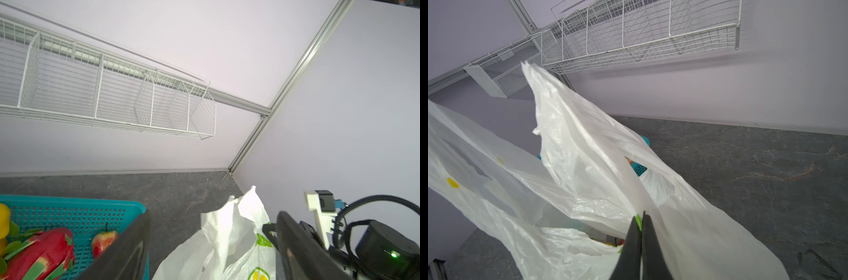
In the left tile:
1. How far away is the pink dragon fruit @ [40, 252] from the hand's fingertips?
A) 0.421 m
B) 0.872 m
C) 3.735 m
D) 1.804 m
A
